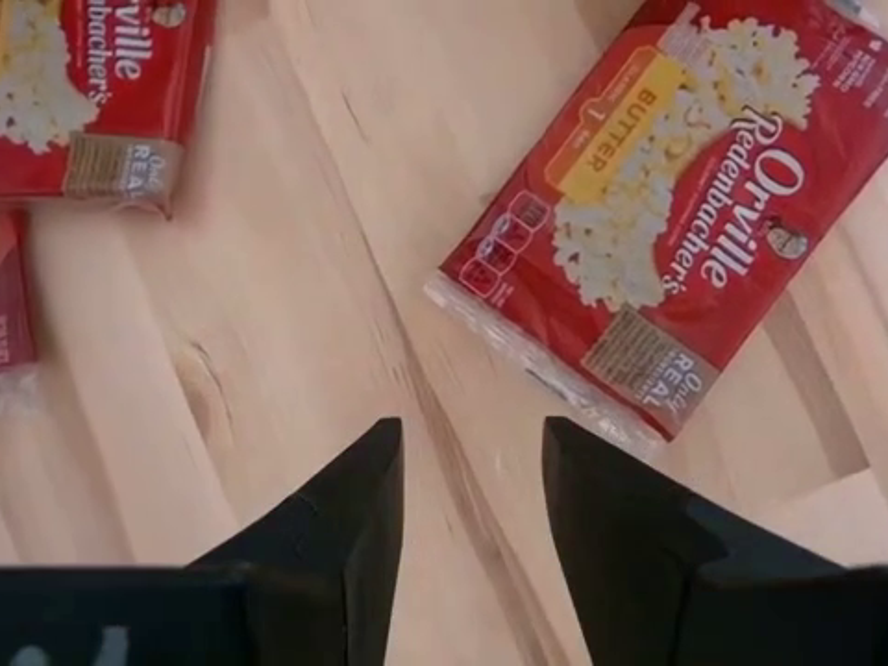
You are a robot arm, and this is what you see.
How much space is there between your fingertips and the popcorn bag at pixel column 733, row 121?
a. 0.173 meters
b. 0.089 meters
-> a
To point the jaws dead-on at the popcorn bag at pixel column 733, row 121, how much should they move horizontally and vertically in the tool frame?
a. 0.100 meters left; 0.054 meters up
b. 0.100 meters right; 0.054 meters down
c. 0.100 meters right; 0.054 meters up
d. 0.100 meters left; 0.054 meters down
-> c
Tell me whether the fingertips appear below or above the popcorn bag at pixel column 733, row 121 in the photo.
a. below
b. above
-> a
